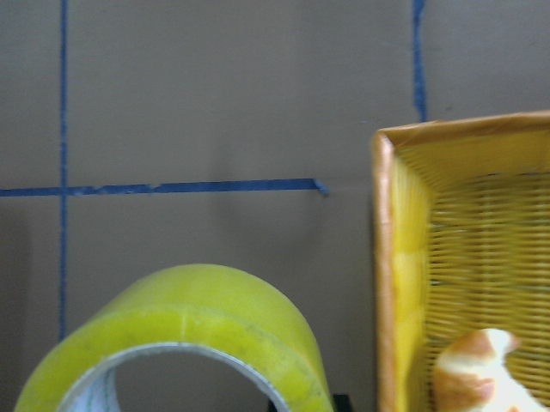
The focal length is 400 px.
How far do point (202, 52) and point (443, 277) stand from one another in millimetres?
311

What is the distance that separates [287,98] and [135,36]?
20.0 centimetres

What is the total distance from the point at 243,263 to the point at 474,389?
0.212 metres

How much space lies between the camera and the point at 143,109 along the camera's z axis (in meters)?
0.432

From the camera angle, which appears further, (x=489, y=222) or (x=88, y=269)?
(x=88, y=269)

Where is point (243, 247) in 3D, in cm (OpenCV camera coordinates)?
(-3.1, 4.1, 38.1)

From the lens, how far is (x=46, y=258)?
47.6cm

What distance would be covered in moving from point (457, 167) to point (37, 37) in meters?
0.512

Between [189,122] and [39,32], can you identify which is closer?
[189,122]

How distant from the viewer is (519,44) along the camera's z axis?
0.303 metres

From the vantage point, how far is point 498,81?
307mm

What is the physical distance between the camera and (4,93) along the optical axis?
0.515m

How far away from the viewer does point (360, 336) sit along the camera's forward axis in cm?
33.7

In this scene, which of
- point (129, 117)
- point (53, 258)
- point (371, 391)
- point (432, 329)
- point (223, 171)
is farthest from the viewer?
point (53, 258)

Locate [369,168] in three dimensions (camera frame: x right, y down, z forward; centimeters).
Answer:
(8.0, -3.1, 34.0)

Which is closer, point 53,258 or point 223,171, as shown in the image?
point 223,171

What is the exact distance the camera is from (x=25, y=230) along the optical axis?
1.612 feet

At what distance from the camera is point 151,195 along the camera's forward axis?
16.66 inches

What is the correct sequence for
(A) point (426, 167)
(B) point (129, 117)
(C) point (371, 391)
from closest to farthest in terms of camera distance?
(A) point (426, 167)
(C) point (371, 391)
(B) point (129, 117)

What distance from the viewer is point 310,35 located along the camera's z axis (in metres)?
0.365

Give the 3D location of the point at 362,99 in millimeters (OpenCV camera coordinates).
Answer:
(75, -91, 345)

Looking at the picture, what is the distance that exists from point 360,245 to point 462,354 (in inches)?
4.38

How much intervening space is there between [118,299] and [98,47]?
1.389 feet
